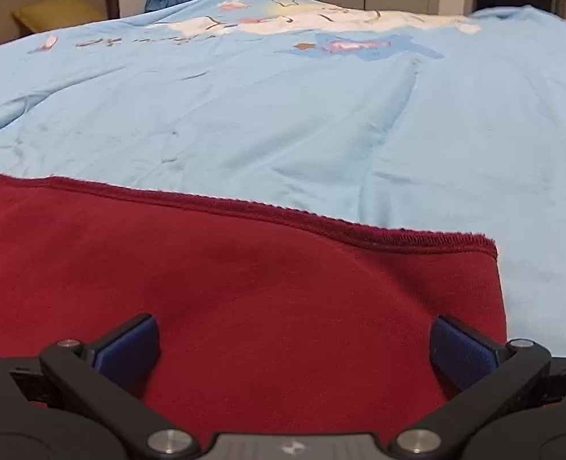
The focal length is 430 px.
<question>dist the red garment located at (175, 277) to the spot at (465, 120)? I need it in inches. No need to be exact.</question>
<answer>12 in</answer>
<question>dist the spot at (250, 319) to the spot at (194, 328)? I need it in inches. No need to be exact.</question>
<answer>1 in</answer>
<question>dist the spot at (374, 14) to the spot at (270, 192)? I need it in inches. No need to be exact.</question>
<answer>49 in</answer>
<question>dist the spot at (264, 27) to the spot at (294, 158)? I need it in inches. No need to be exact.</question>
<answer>34 in</answer>
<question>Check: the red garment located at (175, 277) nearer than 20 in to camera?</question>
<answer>yep</answer>
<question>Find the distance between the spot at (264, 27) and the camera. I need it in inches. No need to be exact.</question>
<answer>40 in</answer>
